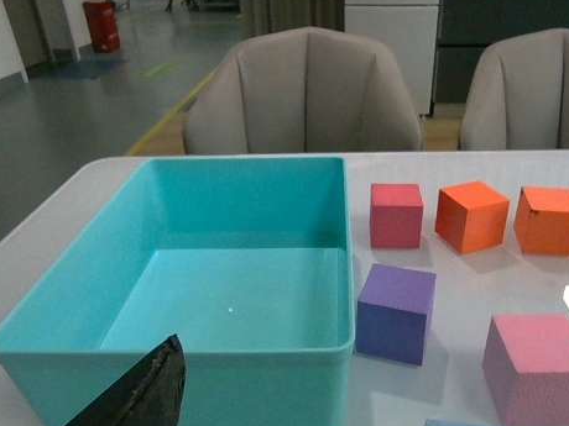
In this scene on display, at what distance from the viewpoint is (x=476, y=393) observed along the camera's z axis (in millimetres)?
387

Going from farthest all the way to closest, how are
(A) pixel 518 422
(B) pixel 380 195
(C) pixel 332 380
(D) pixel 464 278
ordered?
(B) pixel 380 195, (D) pixel 464 278, (A) pixel 518 422, (C) pixel 332 380

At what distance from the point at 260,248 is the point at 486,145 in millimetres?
599

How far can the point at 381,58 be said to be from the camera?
40.63 inches

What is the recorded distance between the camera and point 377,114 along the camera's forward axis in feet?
3.319

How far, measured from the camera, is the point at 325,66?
1064 mm

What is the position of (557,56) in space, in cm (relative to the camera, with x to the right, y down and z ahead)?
(57.8, -33.4, 100.5)

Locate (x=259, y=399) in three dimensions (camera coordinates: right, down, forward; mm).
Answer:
(-17, 125, 330)

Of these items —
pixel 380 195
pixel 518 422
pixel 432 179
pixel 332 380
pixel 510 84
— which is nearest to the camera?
pixel 332 380

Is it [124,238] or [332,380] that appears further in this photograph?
[124,238]

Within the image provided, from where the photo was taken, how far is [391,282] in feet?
1.372

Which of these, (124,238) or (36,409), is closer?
(36,409)

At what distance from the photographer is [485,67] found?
102.7cm

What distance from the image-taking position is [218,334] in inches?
18.81

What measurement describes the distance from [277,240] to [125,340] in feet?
0.714

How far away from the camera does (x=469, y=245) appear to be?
55.9cm

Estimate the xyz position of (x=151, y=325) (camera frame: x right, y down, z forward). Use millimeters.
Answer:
(-130, 111, 496)

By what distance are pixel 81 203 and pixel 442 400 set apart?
0.594m

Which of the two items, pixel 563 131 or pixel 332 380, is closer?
pixel 332 380

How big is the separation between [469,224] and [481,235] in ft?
0.090

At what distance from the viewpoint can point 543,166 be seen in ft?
2.590

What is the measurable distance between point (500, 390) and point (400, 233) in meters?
0.248

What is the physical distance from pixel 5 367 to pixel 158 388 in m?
0.296
